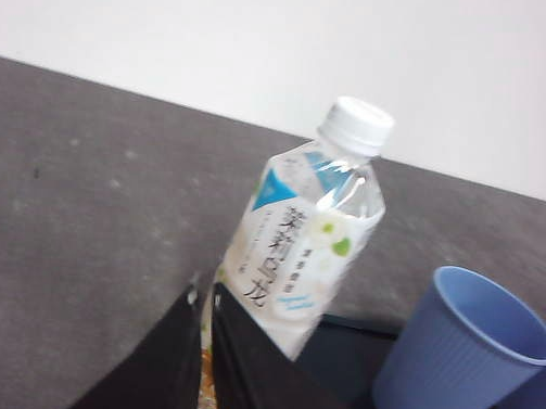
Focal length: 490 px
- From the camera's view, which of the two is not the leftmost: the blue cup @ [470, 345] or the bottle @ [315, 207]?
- The blue cup
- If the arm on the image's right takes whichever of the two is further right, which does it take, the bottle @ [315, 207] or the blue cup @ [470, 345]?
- The blue cup
